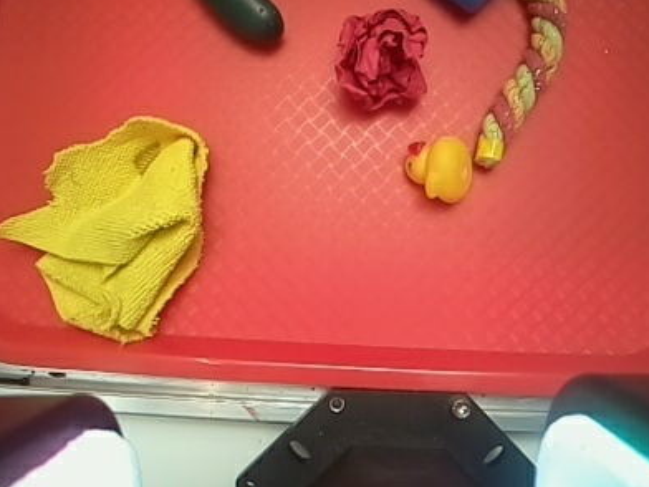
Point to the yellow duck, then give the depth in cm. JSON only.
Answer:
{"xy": [441, 169], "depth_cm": 25.7}

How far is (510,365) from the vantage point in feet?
0.880

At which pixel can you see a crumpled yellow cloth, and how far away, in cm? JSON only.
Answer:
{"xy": [118, 226], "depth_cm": 25.5}

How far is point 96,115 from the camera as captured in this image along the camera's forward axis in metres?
0.285

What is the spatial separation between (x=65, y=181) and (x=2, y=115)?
0.069m

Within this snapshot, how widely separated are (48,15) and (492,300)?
0.927ft

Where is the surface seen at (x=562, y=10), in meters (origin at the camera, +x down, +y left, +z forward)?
(-0.117, -0.119, 0.268)

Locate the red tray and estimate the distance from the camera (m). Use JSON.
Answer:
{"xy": [308, 292], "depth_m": 0.280}

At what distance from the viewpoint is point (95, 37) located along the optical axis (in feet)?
0.940

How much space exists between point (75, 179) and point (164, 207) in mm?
50

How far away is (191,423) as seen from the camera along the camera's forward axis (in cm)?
27.9

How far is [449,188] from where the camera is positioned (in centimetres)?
25.9

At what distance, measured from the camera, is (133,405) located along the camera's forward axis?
0.911ft

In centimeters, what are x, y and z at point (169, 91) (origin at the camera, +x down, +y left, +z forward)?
(-8.0, 8.2, 28.5)

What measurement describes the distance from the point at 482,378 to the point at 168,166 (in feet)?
0.596

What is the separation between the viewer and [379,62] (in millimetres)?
247

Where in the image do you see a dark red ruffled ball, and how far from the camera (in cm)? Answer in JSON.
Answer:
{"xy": [379, 58], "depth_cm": 24.6}

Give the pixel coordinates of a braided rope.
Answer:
[528, 78]

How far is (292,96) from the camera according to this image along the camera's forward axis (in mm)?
284
